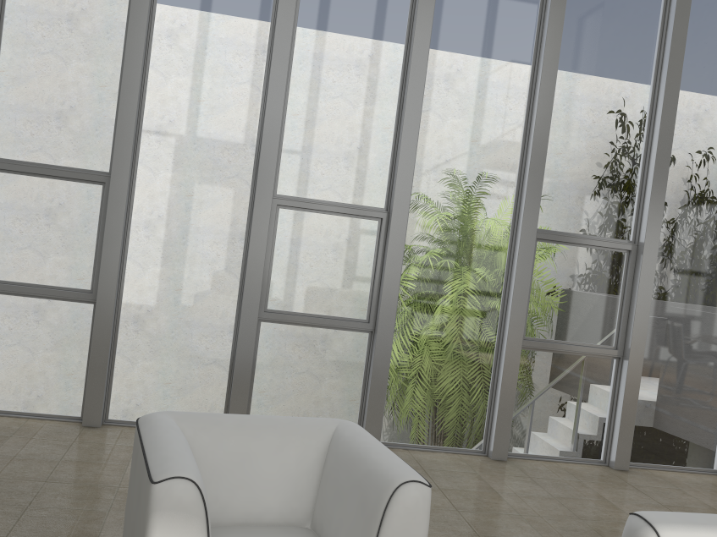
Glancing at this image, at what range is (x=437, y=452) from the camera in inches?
206

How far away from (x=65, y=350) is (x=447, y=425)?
8.60 feet

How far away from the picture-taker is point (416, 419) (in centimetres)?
524

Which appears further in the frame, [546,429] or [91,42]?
[546,429]

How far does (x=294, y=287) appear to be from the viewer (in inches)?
198

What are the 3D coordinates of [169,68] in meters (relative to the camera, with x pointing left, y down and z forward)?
(1.22, -1.30, 4.82)

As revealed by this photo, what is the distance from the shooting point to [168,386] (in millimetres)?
4925

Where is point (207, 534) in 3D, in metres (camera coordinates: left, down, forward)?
(0.40, 0.71, 2.00)

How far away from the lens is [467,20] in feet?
16.9

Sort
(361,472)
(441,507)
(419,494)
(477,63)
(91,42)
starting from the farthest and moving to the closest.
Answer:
1. (477,63)
2. (91,42)
3. (441,507)
4. (361,472)
5. (419,494)

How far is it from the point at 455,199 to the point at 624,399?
6.11ft

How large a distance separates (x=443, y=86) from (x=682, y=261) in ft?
7.13

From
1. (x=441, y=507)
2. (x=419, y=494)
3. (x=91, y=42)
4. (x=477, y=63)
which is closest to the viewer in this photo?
(x=419, y=494)

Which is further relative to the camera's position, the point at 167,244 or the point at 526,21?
the point at 526,21

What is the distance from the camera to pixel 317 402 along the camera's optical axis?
16.8 ft

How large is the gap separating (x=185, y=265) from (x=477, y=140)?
7.10 feet

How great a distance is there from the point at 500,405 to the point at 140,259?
103 inches

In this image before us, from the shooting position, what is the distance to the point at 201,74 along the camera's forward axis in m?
4.86

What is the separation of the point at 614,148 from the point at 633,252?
0.75m

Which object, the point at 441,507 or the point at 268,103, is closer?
the point at 441,507

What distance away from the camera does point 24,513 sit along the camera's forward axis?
328 cm

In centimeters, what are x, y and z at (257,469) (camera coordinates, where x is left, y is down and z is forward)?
(34, 68, 255)

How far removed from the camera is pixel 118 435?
4648mm
